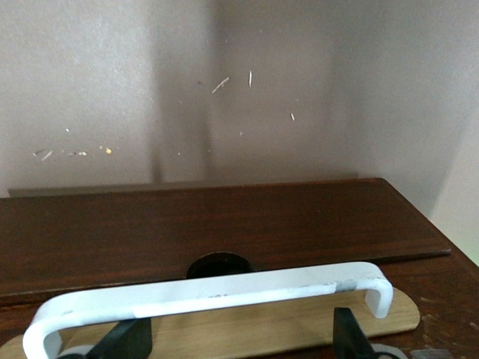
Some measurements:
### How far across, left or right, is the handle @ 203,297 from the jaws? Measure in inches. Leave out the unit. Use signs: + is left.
0.6

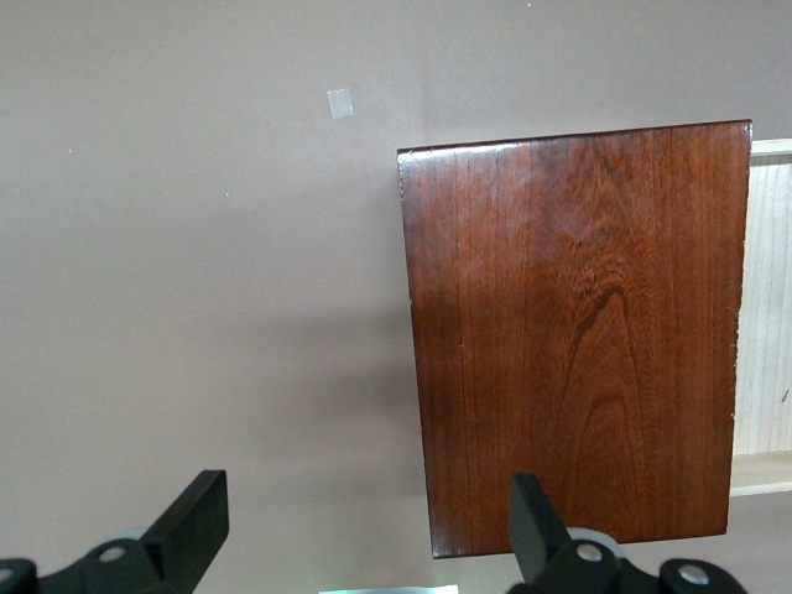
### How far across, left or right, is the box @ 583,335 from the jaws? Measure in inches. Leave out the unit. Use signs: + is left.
-6.0

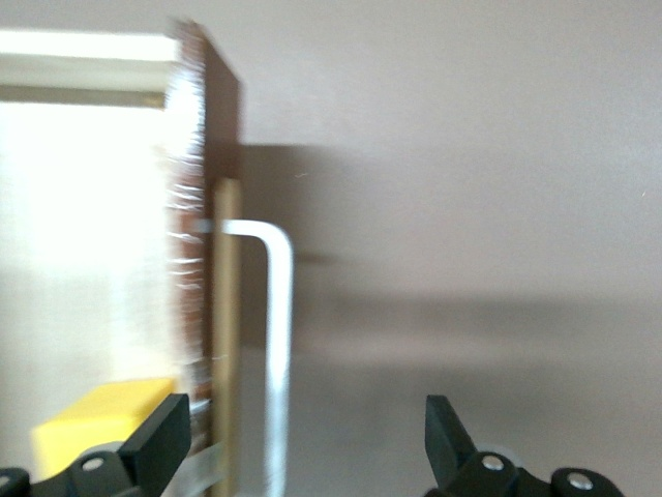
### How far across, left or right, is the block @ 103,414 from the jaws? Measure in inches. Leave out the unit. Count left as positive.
4.2

